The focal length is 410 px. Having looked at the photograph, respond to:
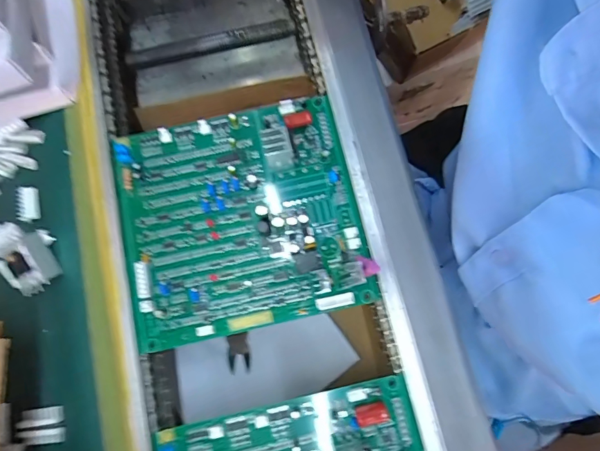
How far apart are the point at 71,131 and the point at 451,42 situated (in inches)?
19.36

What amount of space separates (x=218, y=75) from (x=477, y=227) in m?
0.347

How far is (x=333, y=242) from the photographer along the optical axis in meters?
0.324

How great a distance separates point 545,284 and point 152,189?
0.293 meters

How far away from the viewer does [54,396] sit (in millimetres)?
296

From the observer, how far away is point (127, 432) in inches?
11.57

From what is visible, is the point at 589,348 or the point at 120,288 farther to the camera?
the point at 120,288

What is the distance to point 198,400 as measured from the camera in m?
0.372

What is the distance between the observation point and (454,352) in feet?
0.983

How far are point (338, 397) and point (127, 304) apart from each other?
17.5 centimetres

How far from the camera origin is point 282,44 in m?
0.478

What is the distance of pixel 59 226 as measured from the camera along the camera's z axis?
0.319 meters

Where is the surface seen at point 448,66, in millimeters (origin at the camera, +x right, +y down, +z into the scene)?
(237, -254, 647)

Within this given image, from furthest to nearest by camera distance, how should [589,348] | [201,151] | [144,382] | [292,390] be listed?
[292,390] > [201,151] > [144,382] > [589,348]

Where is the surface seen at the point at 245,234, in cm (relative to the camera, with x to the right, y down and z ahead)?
(-4.4, 0.7, 32.5)

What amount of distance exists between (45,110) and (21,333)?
0.586 ft

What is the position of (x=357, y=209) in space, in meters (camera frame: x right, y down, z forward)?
(0.047, -0.013, 0.327)

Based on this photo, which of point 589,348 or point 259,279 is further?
point 259,279

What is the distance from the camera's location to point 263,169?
33.5cm

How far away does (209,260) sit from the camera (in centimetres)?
32.1

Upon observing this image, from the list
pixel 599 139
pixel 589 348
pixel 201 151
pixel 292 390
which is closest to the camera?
pixel 599 139

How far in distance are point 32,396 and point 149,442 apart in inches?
3.63
